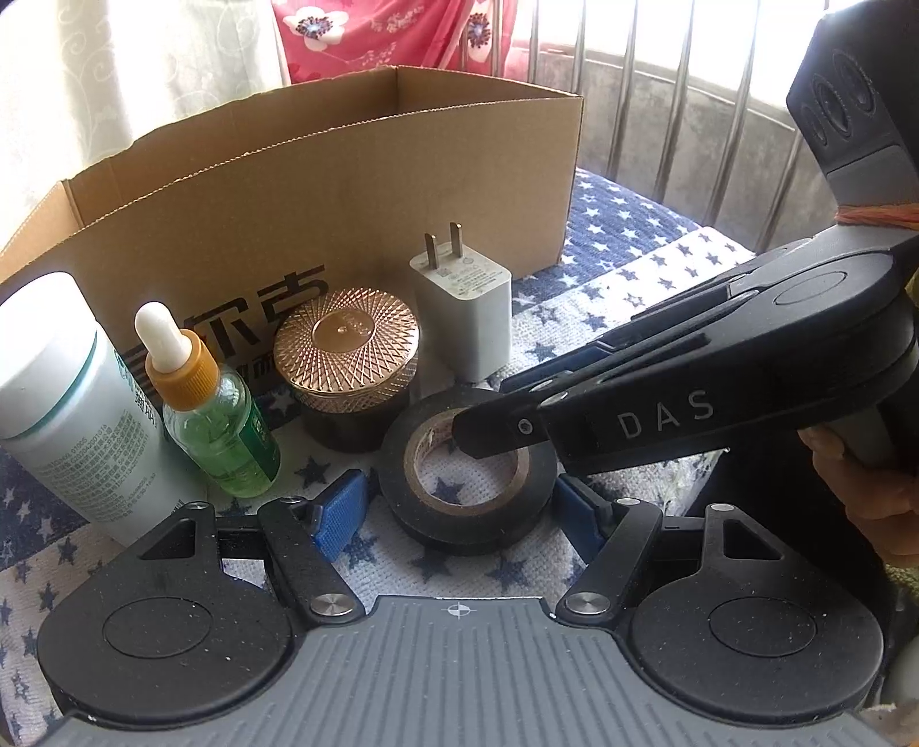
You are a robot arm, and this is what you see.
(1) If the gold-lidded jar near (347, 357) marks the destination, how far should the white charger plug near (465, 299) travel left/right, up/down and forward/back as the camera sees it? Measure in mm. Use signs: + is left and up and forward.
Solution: [42, -21, -7]
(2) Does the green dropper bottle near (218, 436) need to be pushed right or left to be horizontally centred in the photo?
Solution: right
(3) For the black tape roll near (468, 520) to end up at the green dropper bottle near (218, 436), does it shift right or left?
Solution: left
